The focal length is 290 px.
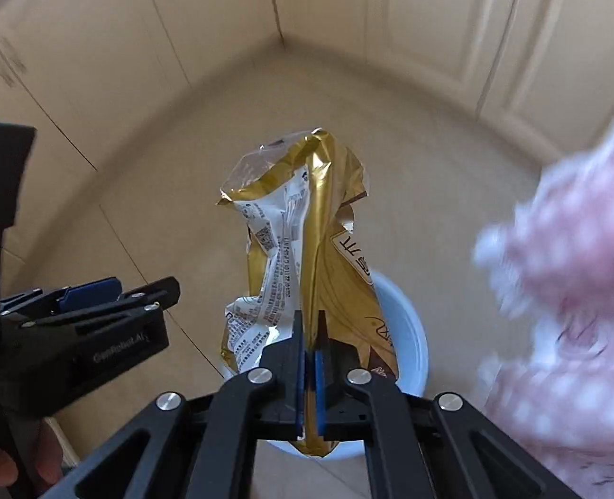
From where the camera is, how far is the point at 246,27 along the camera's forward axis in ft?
2.55

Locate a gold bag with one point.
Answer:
(307, 219)

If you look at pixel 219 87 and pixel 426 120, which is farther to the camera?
pixel 219 87

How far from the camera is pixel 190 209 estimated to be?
0.68 m

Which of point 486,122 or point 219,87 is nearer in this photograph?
point 486,122

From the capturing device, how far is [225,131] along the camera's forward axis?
78.1 cm

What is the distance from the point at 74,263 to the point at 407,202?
3.036 ft

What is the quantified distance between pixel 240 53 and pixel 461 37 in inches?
28.50

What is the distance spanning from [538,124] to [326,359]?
0.83 m

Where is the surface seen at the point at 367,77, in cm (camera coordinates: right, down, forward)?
(19.9, -56.9, 83.5)

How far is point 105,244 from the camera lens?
66.5 cm

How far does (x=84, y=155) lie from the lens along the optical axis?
0.65 meters

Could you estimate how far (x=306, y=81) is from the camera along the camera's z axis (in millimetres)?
846

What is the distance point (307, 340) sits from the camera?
111 millimetres

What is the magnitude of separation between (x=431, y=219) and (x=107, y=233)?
2.755 ft

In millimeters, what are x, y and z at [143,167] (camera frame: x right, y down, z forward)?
(-497, -249, 765)

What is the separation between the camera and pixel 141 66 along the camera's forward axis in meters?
0.61

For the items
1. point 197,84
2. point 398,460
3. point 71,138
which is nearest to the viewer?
point 398,460
